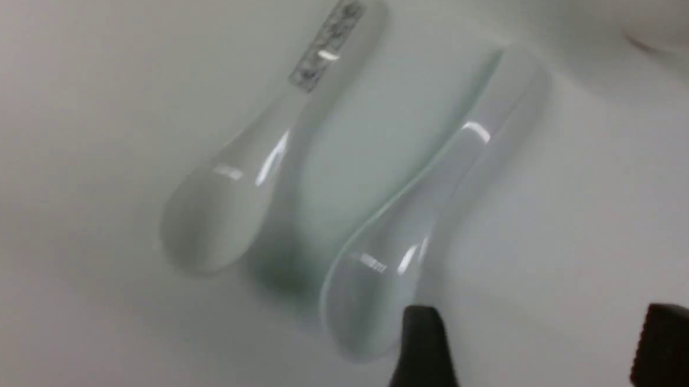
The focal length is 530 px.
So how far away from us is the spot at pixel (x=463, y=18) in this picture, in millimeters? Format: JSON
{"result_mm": 247}
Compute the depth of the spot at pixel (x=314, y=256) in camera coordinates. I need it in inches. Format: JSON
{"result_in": 9.3}
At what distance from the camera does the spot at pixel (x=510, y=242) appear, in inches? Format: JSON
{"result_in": 9.8}
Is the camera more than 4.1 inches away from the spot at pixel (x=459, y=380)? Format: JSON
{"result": true}
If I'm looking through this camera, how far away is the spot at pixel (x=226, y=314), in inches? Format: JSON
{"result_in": 9.1}
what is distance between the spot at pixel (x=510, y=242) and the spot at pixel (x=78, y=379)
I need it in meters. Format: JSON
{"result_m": 0.199}
